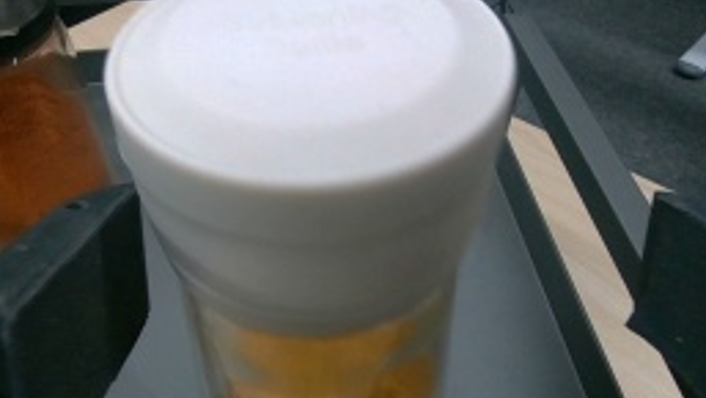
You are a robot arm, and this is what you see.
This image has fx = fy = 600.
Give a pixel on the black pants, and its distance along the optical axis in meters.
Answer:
Not found
